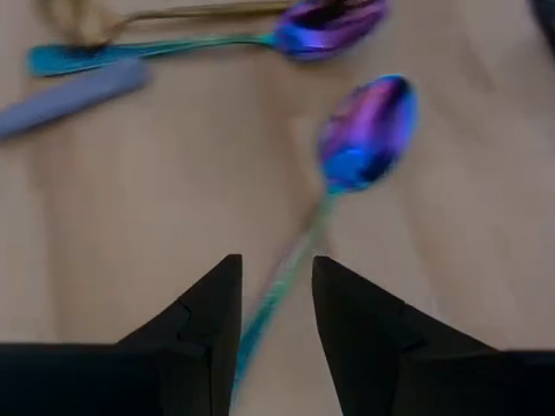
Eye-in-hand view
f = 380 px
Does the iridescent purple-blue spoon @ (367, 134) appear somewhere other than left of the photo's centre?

yes

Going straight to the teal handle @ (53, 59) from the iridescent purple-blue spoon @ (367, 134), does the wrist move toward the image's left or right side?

left

